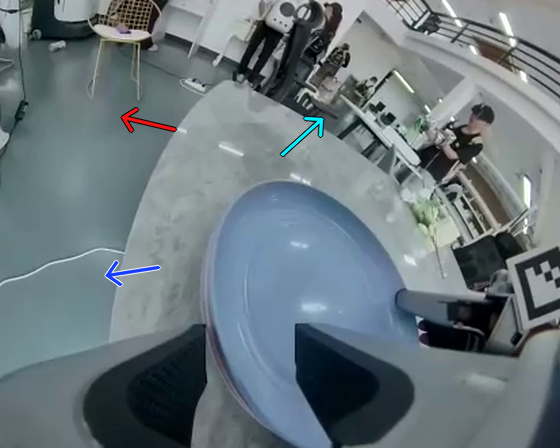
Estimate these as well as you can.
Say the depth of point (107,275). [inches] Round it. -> around 25 in
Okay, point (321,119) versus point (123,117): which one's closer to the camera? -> point (123,117)
